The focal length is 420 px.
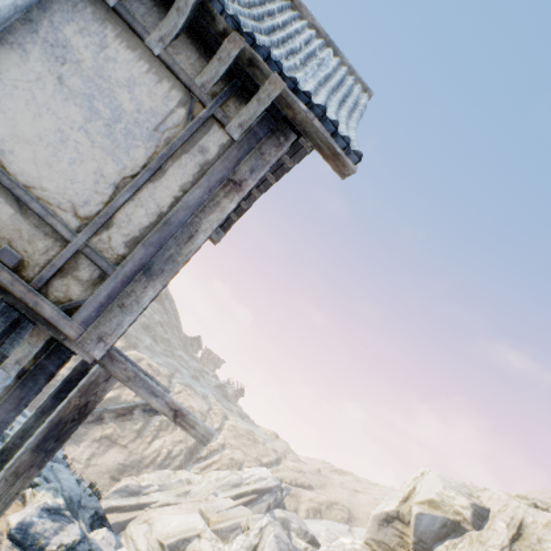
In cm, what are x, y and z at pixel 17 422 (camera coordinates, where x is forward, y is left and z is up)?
(1278, 833, -476)

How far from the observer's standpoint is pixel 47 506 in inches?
333

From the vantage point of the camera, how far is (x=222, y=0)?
3788mm

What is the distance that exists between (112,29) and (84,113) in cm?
82

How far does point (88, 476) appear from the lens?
35575mm

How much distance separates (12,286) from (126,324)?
0.95m

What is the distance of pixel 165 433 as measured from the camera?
159ft

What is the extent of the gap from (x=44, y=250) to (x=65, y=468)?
37.4 feet

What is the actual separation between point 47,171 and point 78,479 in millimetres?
11705

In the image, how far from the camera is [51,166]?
352 centimetres

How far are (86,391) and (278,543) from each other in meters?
33.4

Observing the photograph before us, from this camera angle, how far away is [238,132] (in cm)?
422

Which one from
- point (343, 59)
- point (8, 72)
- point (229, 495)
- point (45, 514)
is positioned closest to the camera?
point (8, 72)

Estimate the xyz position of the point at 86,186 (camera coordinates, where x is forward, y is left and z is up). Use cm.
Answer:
(362, 165, 76)

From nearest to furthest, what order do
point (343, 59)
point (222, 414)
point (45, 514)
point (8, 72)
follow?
point (8, 72)
point (343, 59)
point (45, 514)
point (222, 414)

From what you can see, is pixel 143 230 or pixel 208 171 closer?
pixel 143 230

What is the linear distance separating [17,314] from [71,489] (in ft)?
32.2

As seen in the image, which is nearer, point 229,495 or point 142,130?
point 142,130

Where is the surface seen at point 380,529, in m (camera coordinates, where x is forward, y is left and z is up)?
(32.91, -8.39, -20.55)

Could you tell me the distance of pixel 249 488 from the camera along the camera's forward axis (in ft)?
127

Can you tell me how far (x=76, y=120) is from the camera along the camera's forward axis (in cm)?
364

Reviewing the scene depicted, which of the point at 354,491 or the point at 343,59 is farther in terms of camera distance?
the point at 354,491

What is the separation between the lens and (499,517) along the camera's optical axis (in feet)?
93.3
